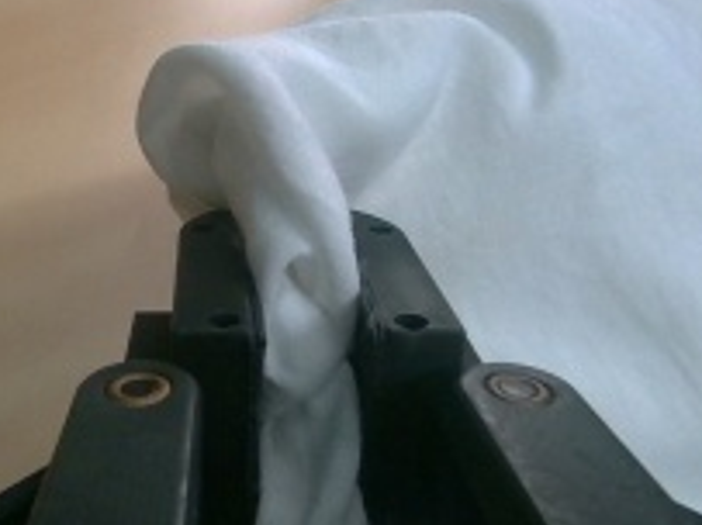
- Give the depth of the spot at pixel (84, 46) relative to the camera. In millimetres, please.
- 256 millimetres from the camera.
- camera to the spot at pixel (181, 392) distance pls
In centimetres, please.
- Around 7.1 centimetres.
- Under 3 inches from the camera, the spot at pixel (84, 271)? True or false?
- false
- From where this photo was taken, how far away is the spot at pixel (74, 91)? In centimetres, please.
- 24.2 centimetres.
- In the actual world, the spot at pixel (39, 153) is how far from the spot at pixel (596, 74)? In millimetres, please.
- They're about 158 millimetres apart.
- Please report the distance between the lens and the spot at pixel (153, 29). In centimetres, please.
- I'd estimate 27.7 centimetres.
